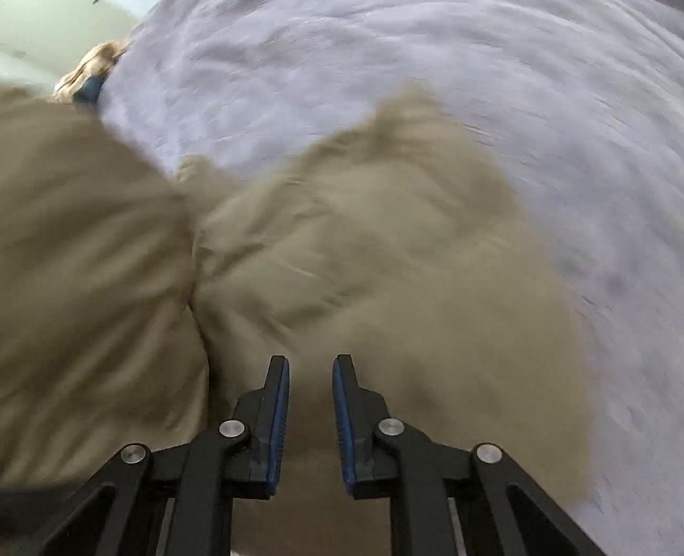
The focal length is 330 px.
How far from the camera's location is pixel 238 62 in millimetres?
388

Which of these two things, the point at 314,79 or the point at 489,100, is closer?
the point at 489,100

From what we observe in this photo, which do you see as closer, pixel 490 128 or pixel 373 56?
pixel 490 128

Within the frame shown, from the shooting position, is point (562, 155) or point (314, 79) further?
point (314, 79)

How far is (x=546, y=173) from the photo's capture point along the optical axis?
0.18 meters

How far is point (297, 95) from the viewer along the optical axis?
12.65 inches

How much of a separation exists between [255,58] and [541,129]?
0.38 m

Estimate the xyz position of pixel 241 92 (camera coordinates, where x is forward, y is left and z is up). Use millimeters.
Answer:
(374, 130, 256)

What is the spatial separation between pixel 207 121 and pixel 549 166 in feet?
1.40

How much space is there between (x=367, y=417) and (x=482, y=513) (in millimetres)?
44

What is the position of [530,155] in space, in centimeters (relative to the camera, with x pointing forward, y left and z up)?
(18.8, -13.5, 8.5)

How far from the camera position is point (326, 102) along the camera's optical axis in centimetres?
29.9

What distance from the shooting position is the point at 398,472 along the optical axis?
0.07 meters

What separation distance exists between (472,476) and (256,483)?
0.05m

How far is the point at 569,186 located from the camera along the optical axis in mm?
173

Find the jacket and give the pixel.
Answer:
(369, 268)

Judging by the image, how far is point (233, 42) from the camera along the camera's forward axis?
0.40 metres

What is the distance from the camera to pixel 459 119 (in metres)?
0.22
